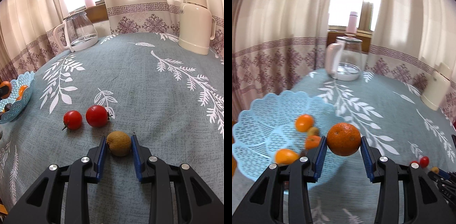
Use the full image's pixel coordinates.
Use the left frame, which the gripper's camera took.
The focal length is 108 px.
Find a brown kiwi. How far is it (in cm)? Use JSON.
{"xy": [119, 144], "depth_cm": 10.4}
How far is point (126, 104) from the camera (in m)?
0.16
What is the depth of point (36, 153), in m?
0.13
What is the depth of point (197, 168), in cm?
8.5
